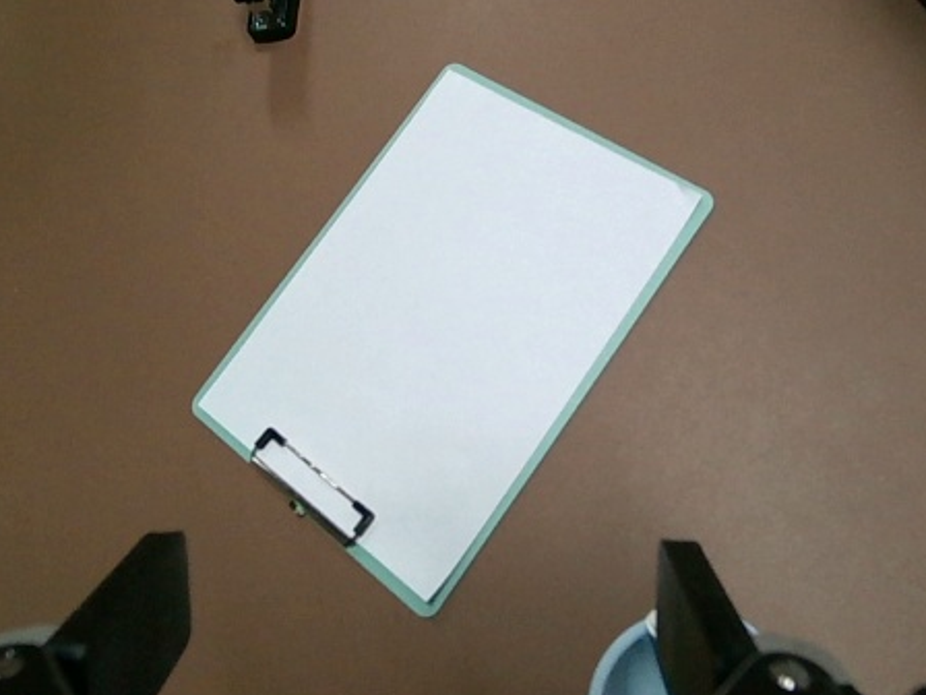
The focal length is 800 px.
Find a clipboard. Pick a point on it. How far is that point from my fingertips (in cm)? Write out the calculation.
Where the fingertips would meet: at (429, 557), depth: about 16.4 cm
Clipboard: at (410, 371), depth: about 51.4 cm
Ahead = object depth - fingertip depth = 51.4 - 16.4 = 35.0 cm
Right of the fingertips: about -3.5 cm
Down from the fingertips: about 0.8 cm
Total distance = sqrt(ahead^2 + right^2 + down^2) = sqrt(35.0^2 + (-3.5)^2 + 0.8^2) = 35.2 cm
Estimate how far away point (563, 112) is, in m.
0.552
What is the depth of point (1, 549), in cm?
55.0
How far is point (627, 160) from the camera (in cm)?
52.5
